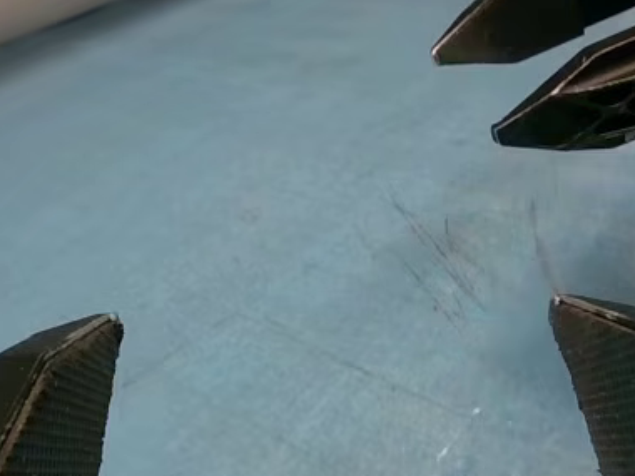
Question: how much behind the point at x=201, y=473 is the point at x=304, y=39
Measure in mm. Roughly is fine.
Answer: 281 mm

Question: Can you estimate how far the point at x=9, y=421 is from the point at x=304, y=39? Measure in mm. Roughly is fine.
Answer: 416 mm

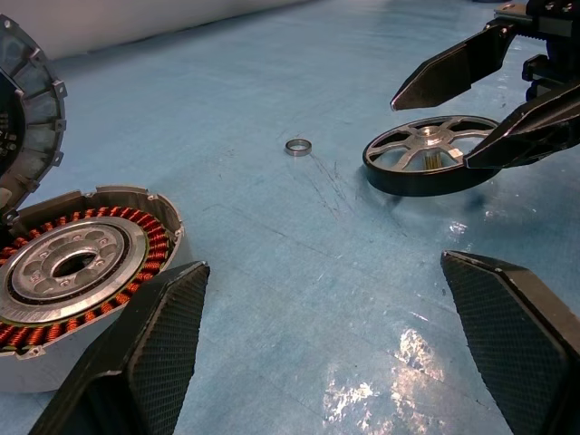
Question: how much behind the point at x=478, y=298 is the point at x=400, y=93
Measure in mm. Roughly is fine.
Answer: 119 mm

Question: Can you estimate how far the point at x=295, y=287 is from the point at x=539, y=155? Measure in mm. Roughly is fine.
Answer: 135 mm

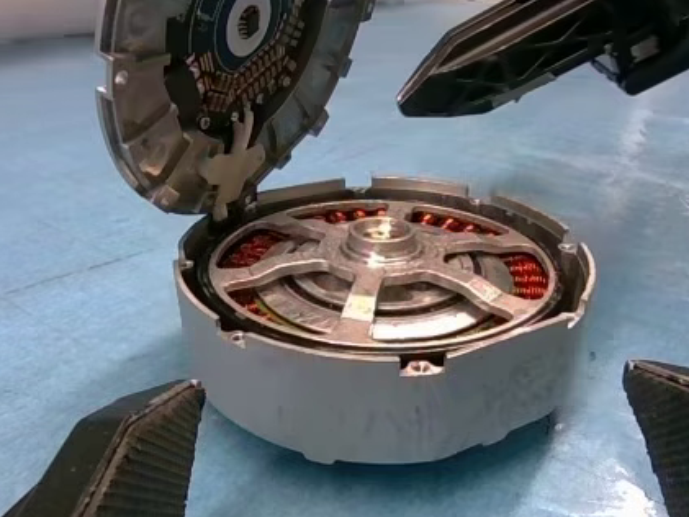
Question: how much behind the point at x=315, y=270 is the point at x=149, y=259
Measure in mm. Roughly is fine.
Answer: 66 mm

Question: Can you estimate how far the point at x=190, y=162 is from the point at x=216, y=136? Measure in mm. Roughly is fine.
Answer: 12 mm

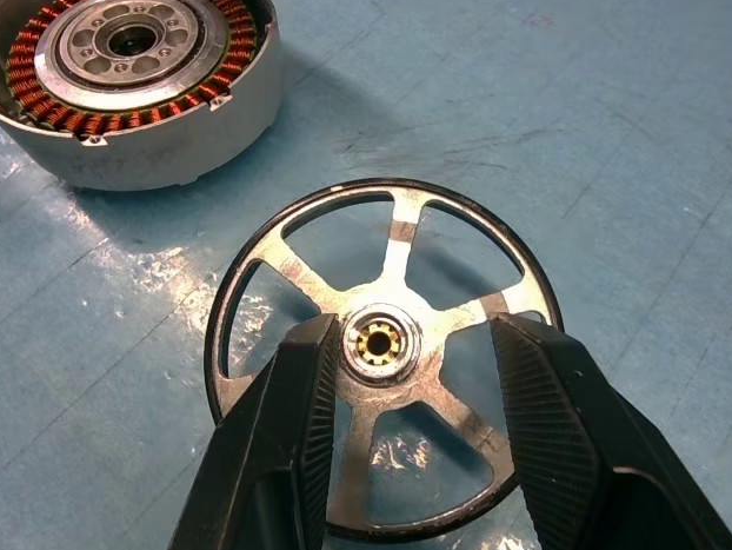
Question: how much behind the point at x=213, y=265 is the point at x=541, y=93
Measure in mm. Roughly is fine.
Answer: 35 mm

Question: Can you estimate how far the point at x=516, y=455 is from the point at x=155, y=408? Measure in mm. Roughly is fine.
Answer: 91 mm

